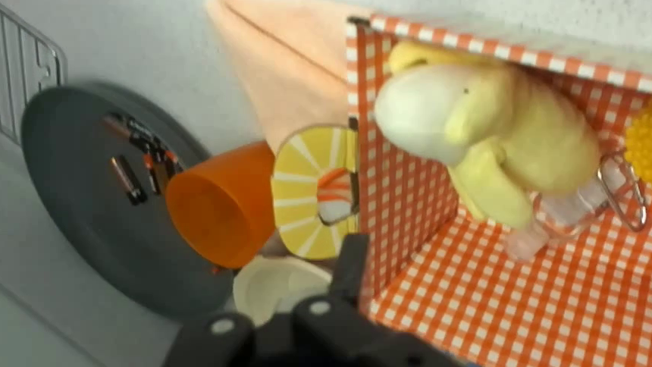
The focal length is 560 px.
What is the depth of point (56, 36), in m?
0.45
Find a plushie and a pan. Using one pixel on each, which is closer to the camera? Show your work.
Plushie: at (549, 135), depth ≈ 24.9 cm
Pan: at (113, 210), depth ≈ 53.0 cm
Comparison: 24.9 < 53.0
Closer to the camera: plushie
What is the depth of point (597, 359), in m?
0.29
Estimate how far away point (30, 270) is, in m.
0.54
